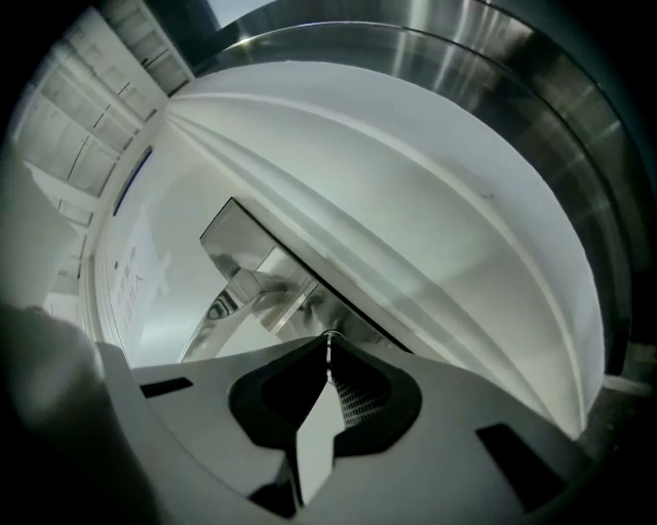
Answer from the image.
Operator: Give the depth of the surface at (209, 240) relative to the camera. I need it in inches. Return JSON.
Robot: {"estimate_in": 6.4}
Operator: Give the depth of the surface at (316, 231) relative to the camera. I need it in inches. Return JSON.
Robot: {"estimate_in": 4.7}
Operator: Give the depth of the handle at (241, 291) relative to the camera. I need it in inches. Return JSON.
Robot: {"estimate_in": 3.3}
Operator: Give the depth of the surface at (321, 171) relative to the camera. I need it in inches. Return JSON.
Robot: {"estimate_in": 4.6}
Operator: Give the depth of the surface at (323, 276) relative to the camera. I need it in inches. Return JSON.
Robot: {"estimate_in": 5.6}
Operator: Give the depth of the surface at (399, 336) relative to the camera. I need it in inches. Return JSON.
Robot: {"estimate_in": 4.8}
